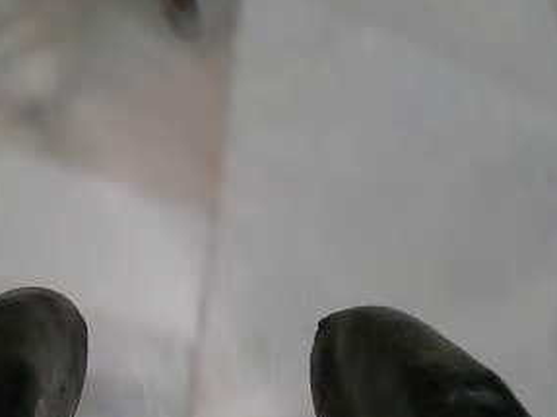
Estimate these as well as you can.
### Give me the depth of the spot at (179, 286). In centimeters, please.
67.8 centimeters

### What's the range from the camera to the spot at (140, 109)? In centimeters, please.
69.4 centimeters

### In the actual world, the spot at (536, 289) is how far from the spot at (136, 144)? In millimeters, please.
394 millimeters

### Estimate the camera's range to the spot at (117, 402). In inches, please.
25.5 inches

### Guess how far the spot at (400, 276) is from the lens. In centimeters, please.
72.8 centimeters

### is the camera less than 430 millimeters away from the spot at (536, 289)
Nope

